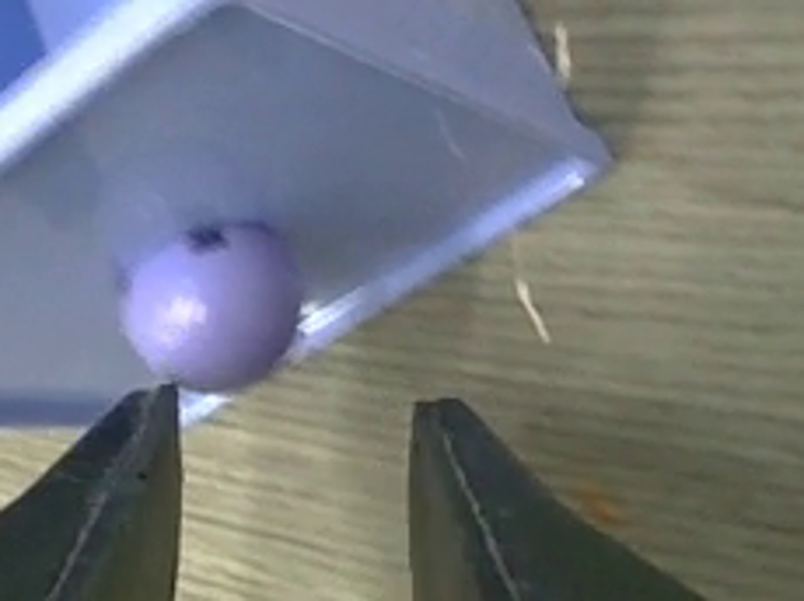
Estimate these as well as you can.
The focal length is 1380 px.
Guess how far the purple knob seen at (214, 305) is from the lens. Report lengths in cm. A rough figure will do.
14 cm
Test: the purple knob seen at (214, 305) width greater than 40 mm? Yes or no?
no
